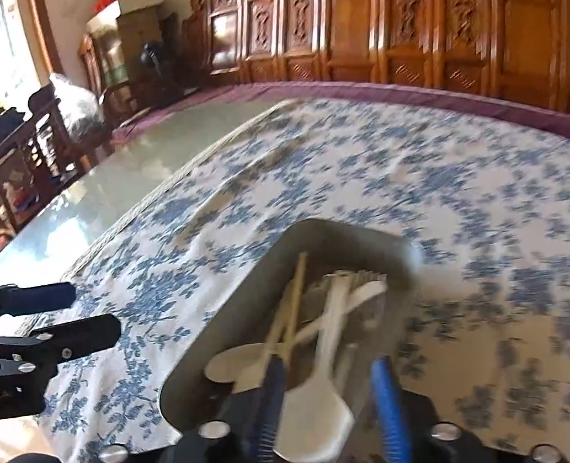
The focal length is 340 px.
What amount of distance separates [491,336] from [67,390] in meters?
0.41

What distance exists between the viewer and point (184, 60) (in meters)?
1.81

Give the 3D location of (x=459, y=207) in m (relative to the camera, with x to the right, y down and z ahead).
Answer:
(0.203, -0.034, 0.364)

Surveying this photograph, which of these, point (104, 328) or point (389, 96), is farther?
point (389, 96)

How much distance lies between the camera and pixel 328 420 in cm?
18.9

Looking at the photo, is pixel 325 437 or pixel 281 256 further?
pixel 281 256

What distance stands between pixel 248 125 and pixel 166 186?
0.779ft

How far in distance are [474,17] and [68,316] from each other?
1435 millimetres

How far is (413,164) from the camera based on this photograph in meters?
0.46

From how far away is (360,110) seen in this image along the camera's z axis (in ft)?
2.22

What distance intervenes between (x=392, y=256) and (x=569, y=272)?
199 mm

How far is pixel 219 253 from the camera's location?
38.3 cm

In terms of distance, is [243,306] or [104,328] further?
[243,306]

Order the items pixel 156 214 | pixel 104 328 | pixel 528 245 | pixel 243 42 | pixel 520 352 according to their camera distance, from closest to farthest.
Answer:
pixel 104 328, pixel 520 352, pixel 528 245, pixel 156 214, pixel 243 42

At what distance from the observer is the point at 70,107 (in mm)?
1570

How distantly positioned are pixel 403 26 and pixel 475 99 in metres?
0.41

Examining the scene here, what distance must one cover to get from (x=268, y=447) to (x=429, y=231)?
1.034ft

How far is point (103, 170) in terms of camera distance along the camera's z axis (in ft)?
2.46

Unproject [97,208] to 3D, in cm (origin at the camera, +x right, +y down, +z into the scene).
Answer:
(-35.4, -5.4, 57.4)

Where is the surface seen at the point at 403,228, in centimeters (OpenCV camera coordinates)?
(12.7, -0.6, 35.5)

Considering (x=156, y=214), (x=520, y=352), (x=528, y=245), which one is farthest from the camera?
(x=156, y=214)

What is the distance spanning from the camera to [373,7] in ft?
3.75

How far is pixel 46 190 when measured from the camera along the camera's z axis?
3.449 ft
